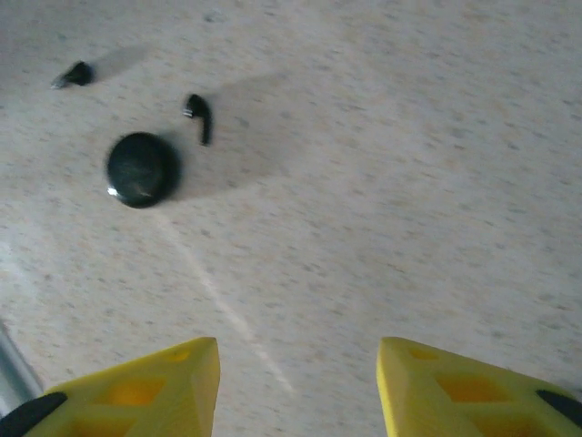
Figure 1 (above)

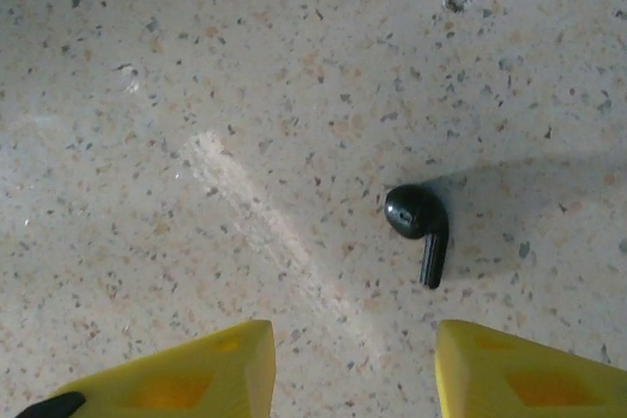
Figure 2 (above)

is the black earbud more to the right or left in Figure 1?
left
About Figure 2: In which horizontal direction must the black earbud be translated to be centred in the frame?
left
